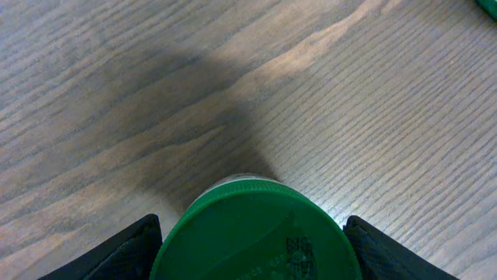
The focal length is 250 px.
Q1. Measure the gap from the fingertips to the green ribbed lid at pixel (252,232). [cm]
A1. 1.4 cm

